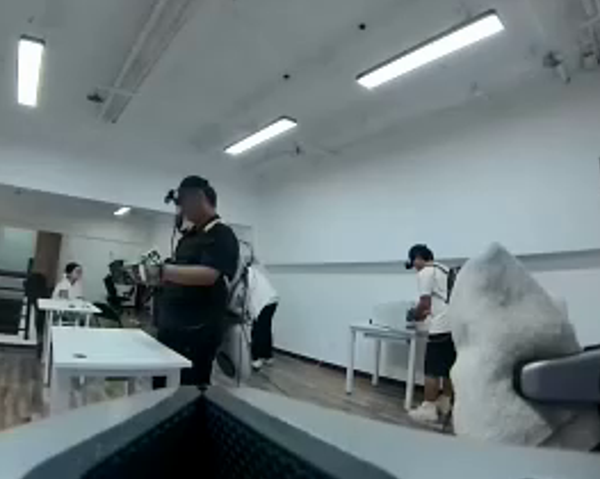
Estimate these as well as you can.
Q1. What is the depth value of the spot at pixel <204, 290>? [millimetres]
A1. about 1730 mm

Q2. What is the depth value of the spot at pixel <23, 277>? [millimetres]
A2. about 3424 mm

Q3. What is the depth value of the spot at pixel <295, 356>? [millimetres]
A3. about 5359 mm

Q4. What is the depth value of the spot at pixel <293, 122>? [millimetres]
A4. about 3524 mm

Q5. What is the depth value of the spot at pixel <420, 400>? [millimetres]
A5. about 3533 mm

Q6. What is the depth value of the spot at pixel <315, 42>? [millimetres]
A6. about 3112 mm

